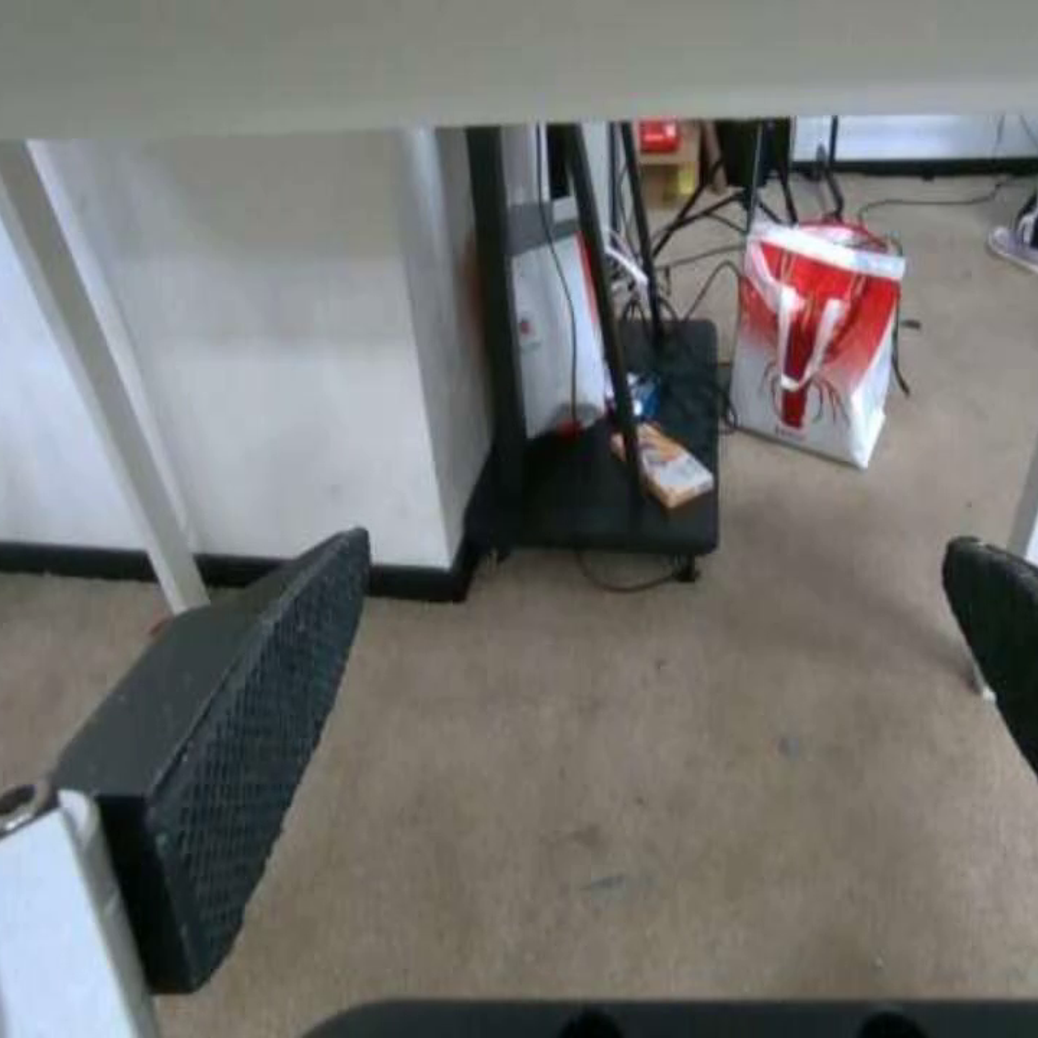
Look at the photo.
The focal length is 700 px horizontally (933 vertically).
### I'm about to grab the bag seen at 819,286. How wide is it? Tell me briefly.
I'd put it at 0.9 ft.

